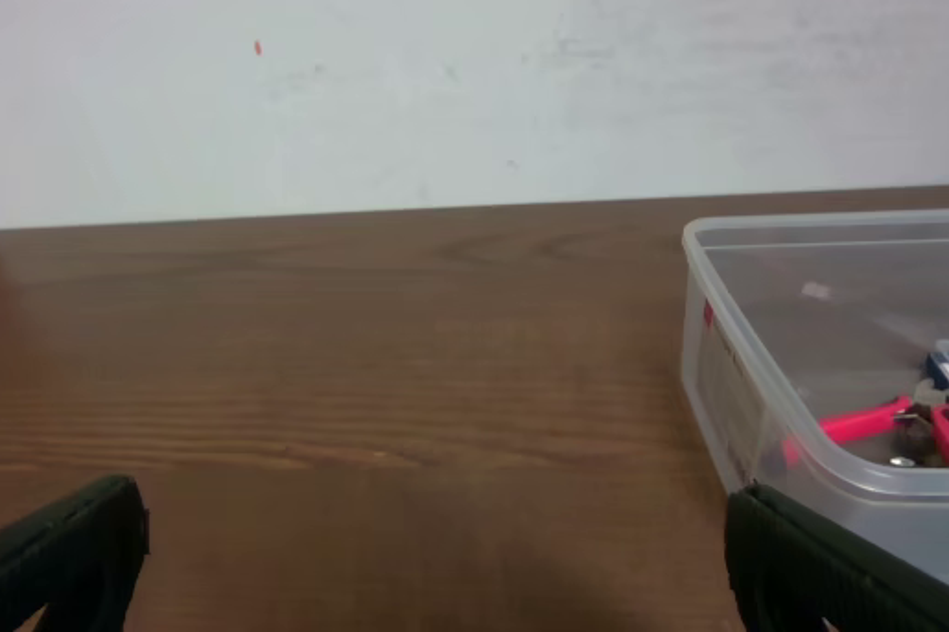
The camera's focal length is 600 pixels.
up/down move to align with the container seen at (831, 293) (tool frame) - down: 7.1 cm
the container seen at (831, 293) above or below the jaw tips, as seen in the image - above
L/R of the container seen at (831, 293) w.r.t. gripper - right
